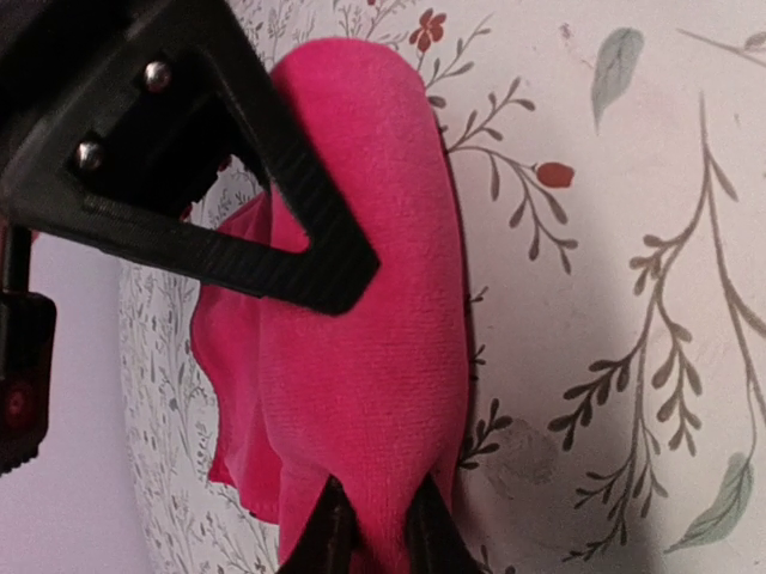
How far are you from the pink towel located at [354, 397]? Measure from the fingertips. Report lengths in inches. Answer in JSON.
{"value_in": 1.3}
